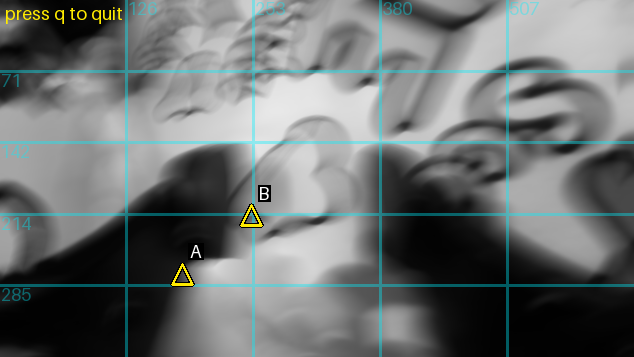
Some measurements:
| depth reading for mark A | 8 cm |
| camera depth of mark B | 15 cm |
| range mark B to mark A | 7 cm |
